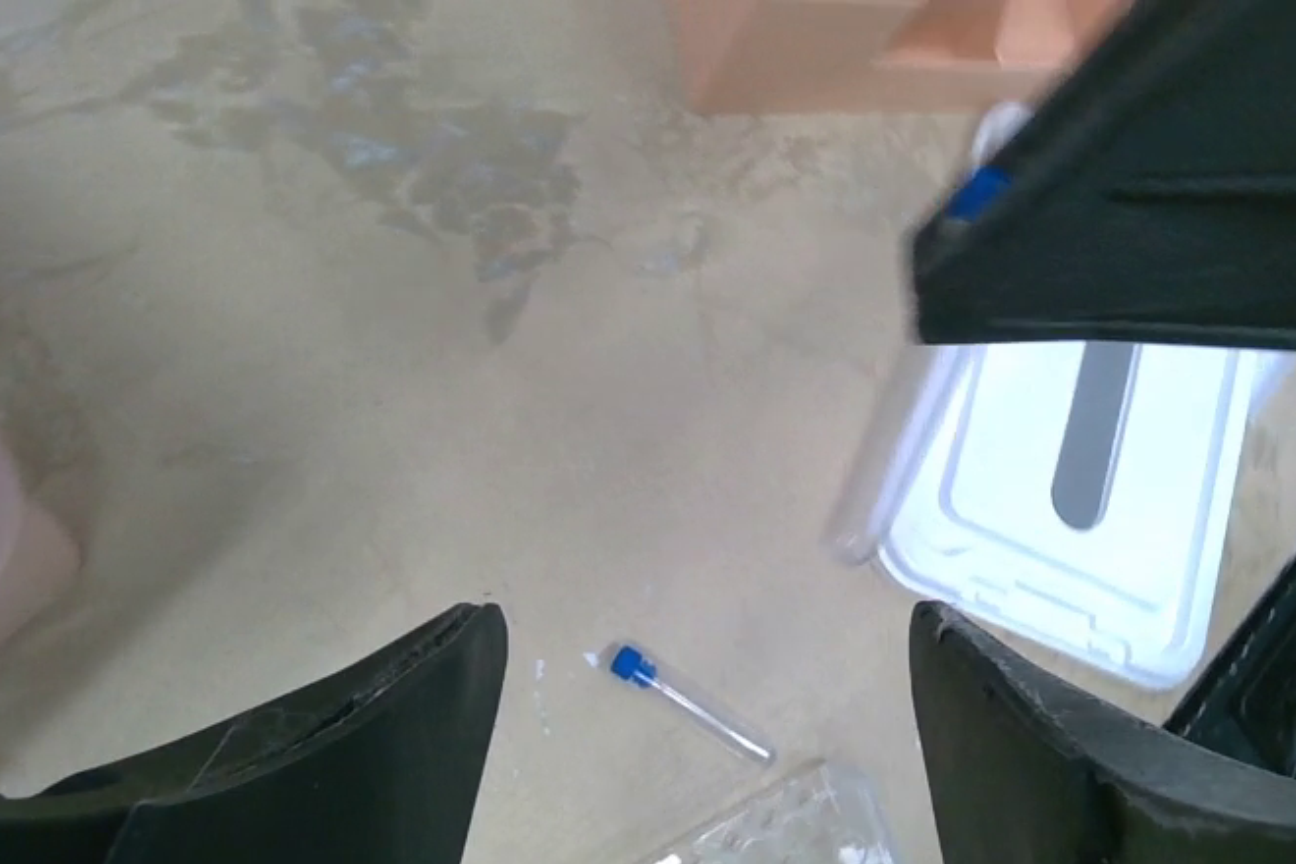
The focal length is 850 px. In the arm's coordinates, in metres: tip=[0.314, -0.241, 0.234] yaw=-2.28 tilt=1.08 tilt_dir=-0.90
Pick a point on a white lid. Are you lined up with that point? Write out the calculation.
White lid: at (1102, 590)
Going straight down, the gripper lands at: (547, 648)
Offset right in the image ≈ 0.282 m
Offset up in the image ≈ 0.032 m
Image right, in the arm's axes = (cos(yaw), sin(yaw)) = (cos(-2.28), sin(-2.28)) = (-0.651, -0.759)
Image up, in the arm's axes = (-sin(yaw), cos(yaw)) = (0.759, -0.651)
Move = offset right × image right + offset up × image up = 0.282 × (-0.651, -0.759) + 0.032 × (0.759, -0.651) = (-0.159, -0.235) m
New position = tip + move = (0.314, -0.241) + (-0.159, -0.235) = (0.155, -0.476) m
Length of the move = √((-0.159)² + (-0.235)²) = 0.284 m
Lined up (within 0.02 m)? 0.284 ≥ 0.02, so no
